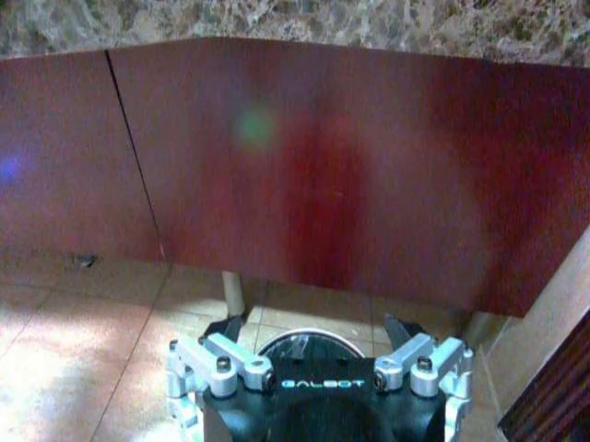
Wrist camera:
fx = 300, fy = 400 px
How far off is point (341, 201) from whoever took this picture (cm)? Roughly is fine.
Around 52 centimeters.
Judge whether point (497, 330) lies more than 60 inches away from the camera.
no
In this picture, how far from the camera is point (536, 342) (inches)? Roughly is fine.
Roughly 23 inches.
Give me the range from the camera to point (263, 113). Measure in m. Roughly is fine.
Close to 0.46 meters.
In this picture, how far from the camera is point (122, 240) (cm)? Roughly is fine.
65 centimeters.
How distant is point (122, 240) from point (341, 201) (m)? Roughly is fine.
Around 0.48 meters.
